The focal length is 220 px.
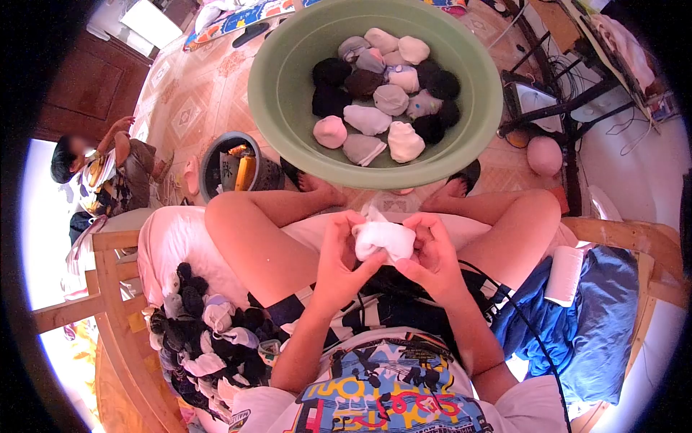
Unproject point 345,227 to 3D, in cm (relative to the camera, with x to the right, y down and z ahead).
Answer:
(-1.9, 0.4, 29.6)

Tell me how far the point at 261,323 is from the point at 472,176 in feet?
3.041

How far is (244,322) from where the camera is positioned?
19.45 inches

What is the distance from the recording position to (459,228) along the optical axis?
0.491 meters

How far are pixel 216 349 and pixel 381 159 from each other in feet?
2.092

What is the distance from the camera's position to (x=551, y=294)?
43.1 cm

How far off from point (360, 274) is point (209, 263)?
1.779 feet

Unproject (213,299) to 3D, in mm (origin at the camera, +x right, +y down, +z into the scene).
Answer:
(-431, 222, 522)

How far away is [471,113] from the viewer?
354mm

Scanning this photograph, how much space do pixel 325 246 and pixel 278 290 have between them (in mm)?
211

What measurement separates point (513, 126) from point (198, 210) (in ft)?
4.456

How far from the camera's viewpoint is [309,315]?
11.24 inches

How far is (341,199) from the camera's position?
2.725 ft

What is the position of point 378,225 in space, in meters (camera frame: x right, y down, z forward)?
(0.023, 0.002, 0.269)

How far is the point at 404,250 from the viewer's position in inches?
10.61

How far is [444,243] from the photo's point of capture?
0.256m

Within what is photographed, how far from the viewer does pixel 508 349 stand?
1.319 ft

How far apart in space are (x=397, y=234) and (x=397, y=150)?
0.226 metres
